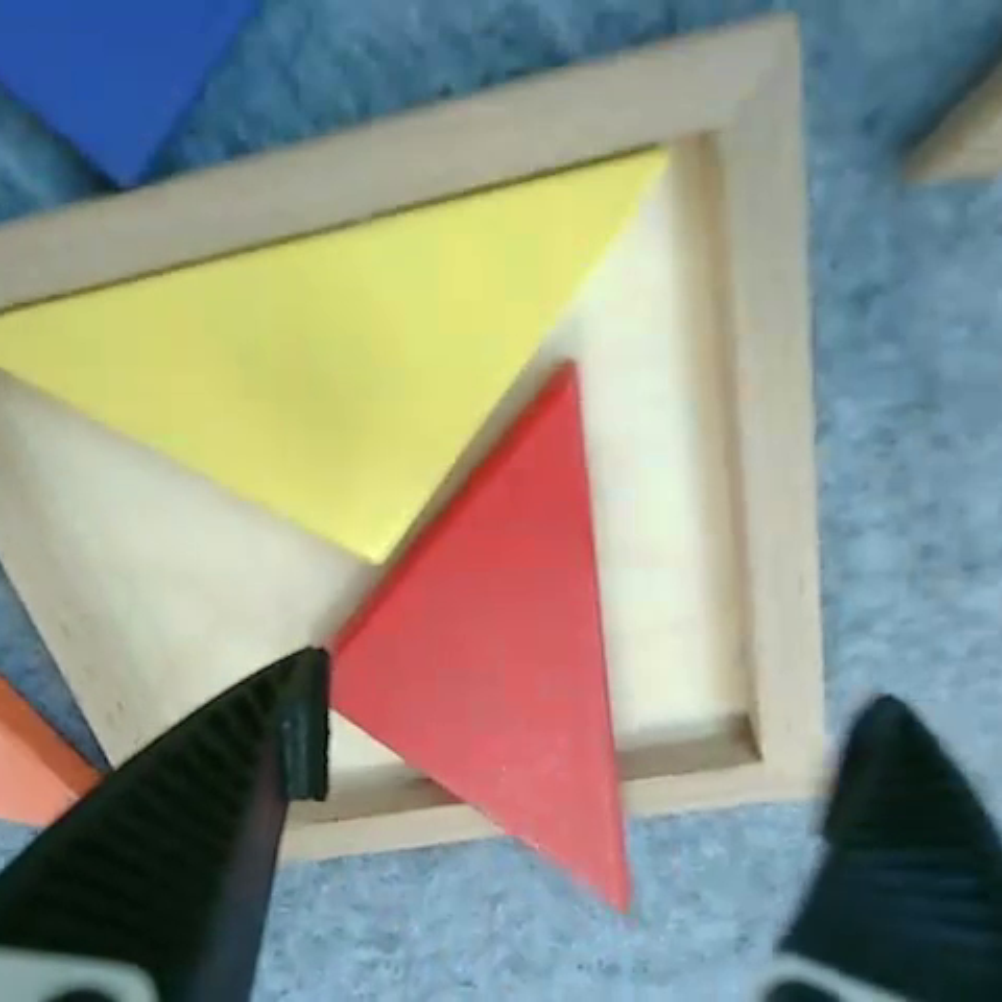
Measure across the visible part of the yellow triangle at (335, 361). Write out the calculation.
Real size ≈ 4.8 cm
Endpoints: (304, 236), (384, 558)
Size in pixels = √((384 − 304)² + (558 − 236)²) = 332 px
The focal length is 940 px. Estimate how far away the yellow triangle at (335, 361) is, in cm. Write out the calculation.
Distance from the camera = focal length × real size / size in pixels = 940 × 4.8 / 332 = 13.6 cm
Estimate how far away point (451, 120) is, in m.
0.110
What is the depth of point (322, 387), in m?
0.128
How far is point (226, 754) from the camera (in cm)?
10.2
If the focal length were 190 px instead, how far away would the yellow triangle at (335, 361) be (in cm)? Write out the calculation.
Distance from the camera = focal length × real size / size in pixels = 190 × 4.8 / 332 = 2.7 cm
